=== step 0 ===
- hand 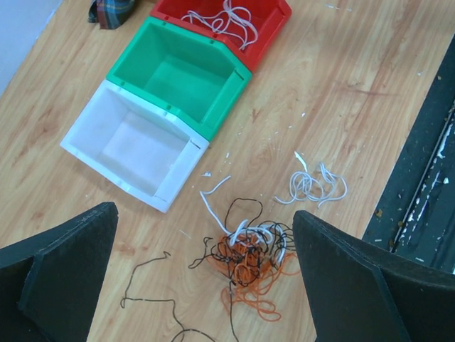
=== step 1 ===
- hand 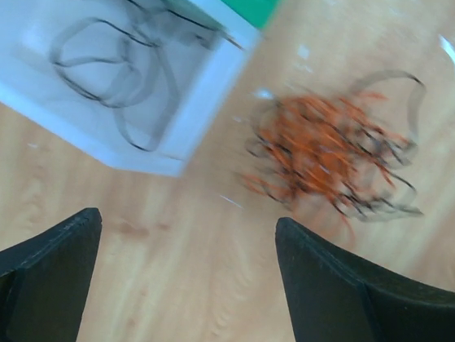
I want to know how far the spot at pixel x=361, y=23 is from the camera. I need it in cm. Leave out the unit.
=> 26.8
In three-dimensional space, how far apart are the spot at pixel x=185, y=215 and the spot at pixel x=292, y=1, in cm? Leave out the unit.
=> 19.1
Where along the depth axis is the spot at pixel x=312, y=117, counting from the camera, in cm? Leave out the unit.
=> 28.7
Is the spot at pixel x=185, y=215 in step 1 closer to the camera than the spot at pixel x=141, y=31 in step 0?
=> yep
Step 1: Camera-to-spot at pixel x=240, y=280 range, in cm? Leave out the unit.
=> 32.8
